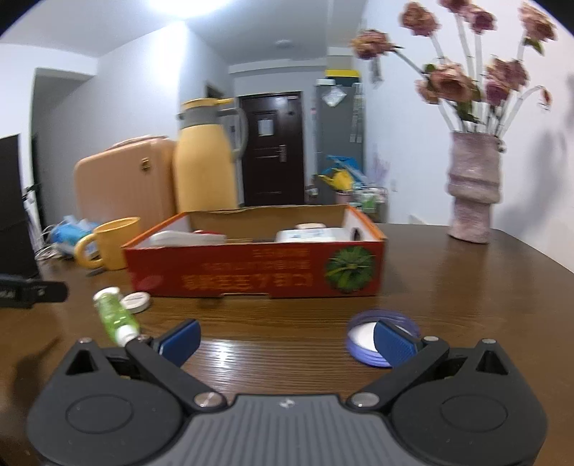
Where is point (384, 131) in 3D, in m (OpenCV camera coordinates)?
(0.793, -1.050, 1.928)

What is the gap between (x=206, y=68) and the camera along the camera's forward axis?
115.02 inches

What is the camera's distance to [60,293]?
0.171 meters

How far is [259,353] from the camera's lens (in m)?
0.230

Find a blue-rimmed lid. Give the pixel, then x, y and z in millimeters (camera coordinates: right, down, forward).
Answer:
(362, 336), at (69, 73, 237)

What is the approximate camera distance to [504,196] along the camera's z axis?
58.0 centimetres

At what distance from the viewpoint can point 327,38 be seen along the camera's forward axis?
2.601 m

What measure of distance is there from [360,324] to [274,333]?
85mm

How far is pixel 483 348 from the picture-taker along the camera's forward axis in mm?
69

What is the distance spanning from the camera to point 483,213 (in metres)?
0.463

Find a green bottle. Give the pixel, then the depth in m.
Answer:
(113,314), 0.232 m

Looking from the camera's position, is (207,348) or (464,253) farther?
(464,253)

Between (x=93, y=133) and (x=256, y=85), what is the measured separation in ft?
9.673

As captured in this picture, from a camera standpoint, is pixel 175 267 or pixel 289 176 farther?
pixel 289 176

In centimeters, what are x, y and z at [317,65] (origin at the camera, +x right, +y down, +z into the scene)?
(50.9, -336.3, 373.5)

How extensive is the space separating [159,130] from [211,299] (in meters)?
2.918

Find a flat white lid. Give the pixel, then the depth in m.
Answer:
(135,302), 0.297 m

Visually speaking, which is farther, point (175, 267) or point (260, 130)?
point (260, 130)

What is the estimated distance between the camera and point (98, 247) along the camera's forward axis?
0.407m

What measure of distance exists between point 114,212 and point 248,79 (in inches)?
185.38

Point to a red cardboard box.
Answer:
(258, 276)
